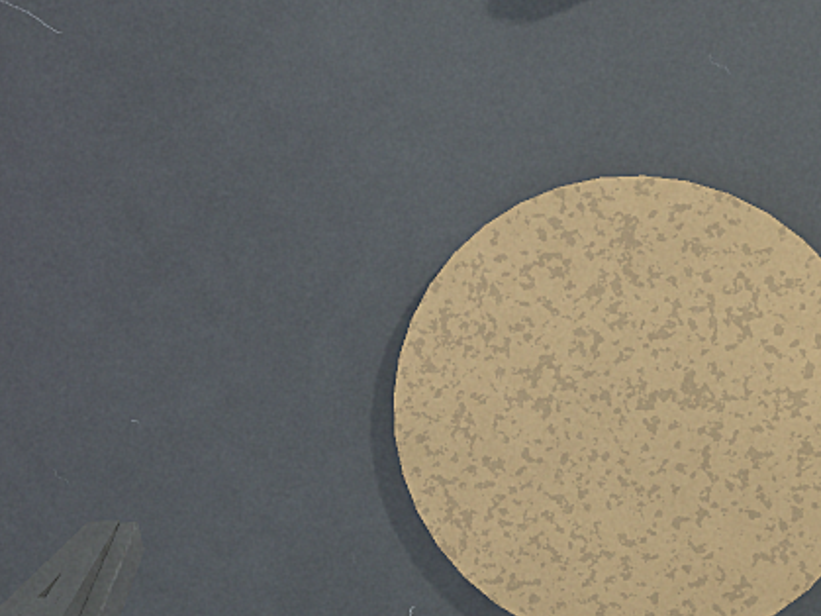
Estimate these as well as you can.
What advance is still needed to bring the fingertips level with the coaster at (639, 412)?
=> 0.056 metres
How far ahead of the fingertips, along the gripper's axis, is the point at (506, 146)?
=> 0.084 metres
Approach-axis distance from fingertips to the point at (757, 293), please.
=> 0.061 metres
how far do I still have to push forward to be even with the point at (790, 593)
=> 0.039 metres
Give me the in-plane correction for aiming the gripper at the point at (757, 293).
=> 0.051 metres to the right; 0.001 metres up
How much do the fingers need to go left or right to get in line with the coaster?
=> 0.031 metres to the right
